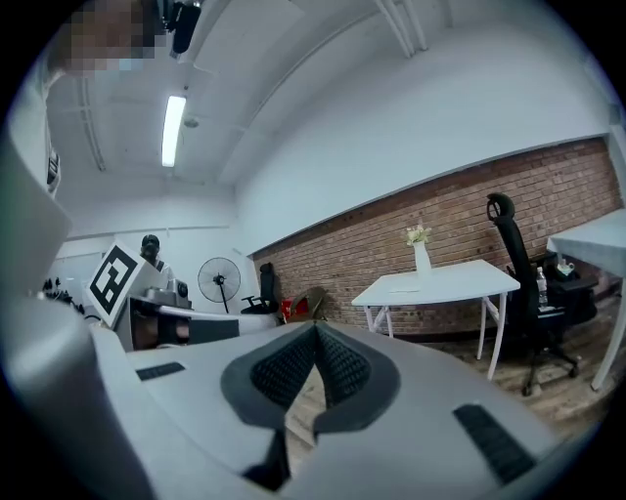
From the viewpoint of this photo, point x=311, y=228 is 1.92 m away.
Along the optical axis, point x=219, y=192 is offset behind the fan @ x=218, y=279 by 0.67 m.
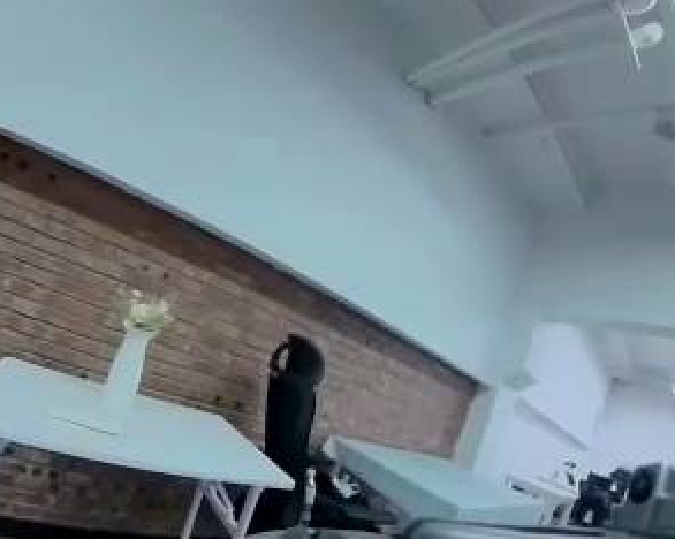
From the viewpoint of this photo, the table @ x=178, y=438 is 0.78 m away.
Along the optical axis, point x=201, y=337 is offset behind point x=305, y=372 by 0.19 m.
